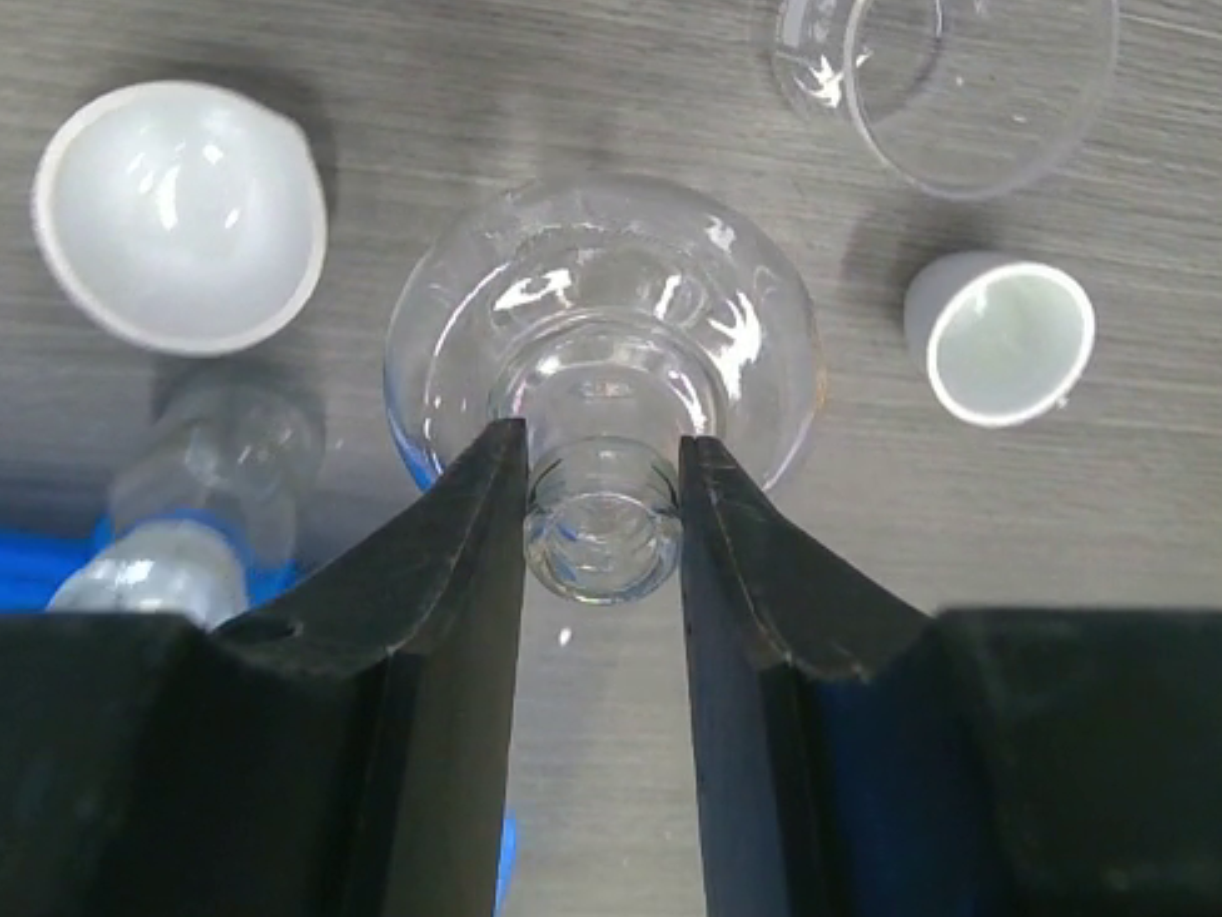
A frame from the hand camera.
Do you know how wide the small white dish near (179,206) is in mm?
Around 65 mm.
